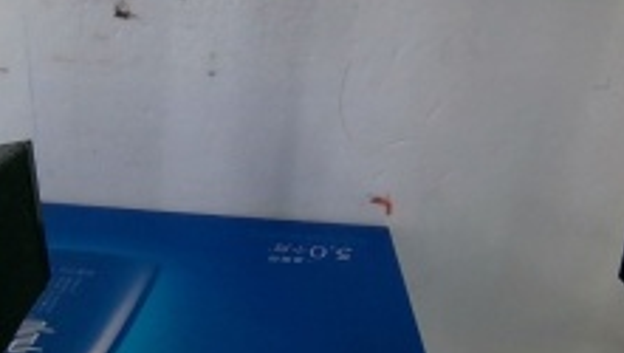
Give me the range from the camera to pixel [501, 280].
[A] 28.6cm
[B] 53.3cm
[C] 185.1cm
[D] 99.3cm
A

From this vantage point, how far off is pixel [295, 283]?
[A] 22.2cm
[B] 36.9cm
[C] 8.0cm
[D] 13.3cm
A

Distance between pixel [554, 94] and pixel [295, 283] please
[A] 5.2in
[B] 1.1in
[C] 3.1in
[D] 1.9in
A

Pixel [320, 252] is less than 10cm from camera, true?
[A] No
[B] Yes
A

